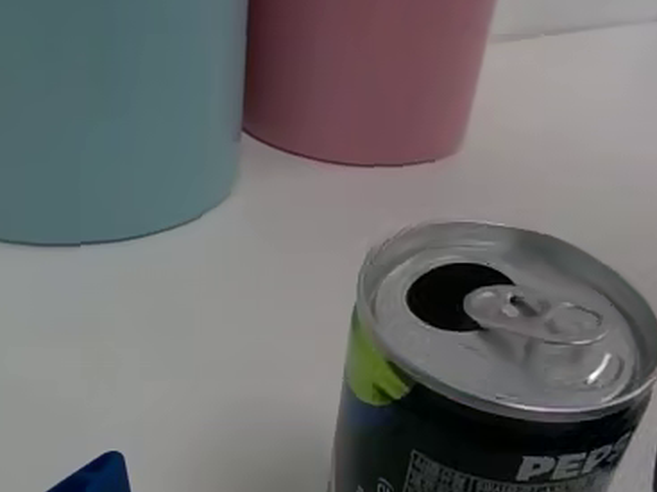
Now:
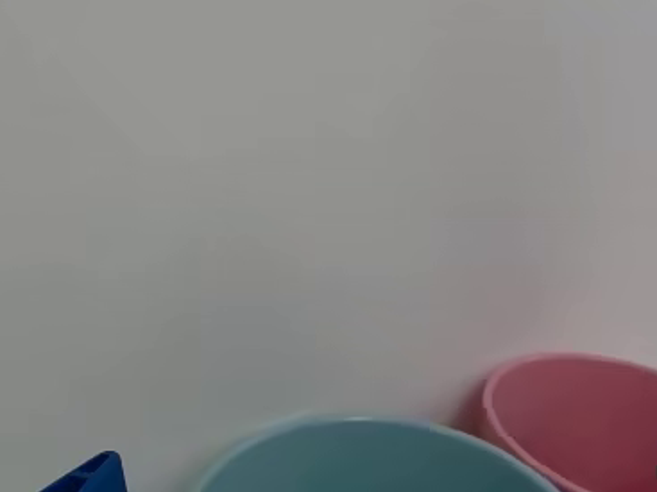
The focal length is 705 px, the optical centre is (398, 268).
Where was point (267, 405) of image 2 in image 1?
out of view
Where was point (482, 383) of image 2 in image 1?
out of view
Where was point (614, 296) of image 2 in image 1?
out of view
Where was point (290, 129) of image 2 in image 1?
out of view
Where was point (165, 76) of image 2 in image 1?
out of view
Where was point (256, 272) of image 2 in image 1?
out of view
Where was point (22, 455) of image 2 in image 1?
out of view
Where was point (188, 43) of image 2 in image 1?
out of view
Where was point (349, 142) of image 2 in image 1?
out of view
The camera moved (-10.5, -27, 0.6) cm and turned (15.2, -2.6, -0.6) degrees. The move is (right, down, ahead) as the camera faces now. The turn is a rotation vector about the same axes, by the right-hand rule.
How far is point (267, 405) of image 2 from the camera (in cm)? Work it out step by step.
Same point in image 1: out of view, so can't triangulate
Depth ≈ 32.1 cm
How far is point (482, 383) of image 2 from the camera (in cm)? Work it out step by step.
Same point in image 1: out of view, so can't triangulate
Depth ≈ 42.3 cm
